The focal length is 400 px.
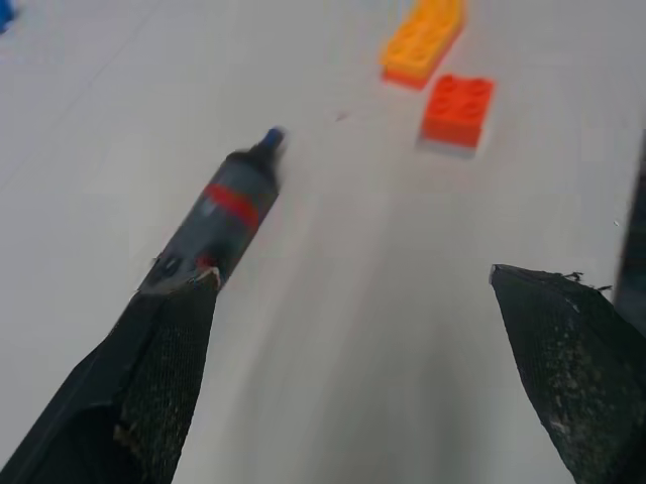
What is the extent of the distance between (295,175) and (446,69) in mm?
116

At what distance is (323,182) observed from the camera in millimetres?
226

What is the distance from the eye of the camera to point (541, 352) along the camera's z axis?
8.0cm

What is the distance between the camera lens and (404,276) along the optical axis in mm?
191

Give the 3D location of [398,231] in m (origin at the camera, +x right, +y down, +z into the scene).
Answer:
(0.039, -0.007, 0.203)

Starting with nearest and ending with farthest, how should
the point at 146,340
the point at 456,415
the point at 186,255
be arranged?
1. the point at 146,340
2. the point at 456,415
3. the point at 186,255

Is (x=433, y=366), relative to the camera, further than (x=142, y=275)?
No

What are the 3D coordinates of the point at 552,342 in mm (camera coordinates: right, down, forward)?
(44, 19, 76)

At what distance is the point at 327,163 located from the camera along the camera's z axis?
231 millimetres

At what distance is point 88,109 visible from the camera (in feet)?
1.006

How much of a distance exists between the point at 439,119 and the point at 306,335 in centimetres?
12.7

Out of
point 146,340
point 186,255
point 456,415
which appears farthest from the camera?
point 186,255

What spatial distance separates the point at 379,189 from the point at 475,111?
62mm

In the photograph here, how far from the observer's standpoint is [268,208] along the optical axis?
0.223 meters

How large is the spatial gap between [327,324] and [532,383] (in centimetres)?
11.5

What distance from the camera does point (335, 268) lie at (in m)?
0.202

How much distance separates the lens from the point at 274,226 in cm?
22.0

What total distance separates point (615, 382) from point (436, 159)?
172 millimetres

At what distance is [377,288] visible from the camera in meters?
0.192

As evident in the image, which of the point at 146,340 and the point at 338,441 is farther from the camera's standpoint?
the point at 338,441

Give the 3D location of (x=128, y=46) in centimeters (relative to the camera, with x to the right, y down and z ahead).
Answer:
(-16.2, -16.8, 33.2)

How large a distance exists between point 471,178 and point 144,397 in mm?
190

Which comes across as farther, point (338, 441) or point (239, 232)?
point (239, 232)
